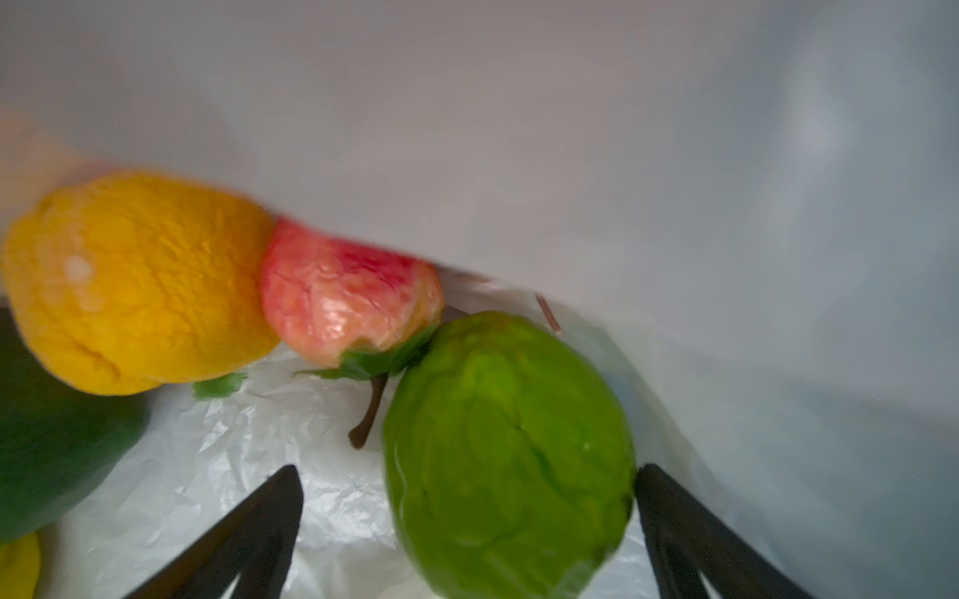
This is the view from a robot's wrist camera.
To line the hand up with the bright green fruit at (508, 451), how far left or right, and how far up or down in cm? 0.9 centimetres right and 1.8 centimetres up
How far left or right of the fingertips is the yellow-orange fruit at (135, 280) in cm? 8.4 centimetres left
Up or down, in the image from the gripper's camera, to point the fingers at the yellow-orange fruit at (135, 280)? up
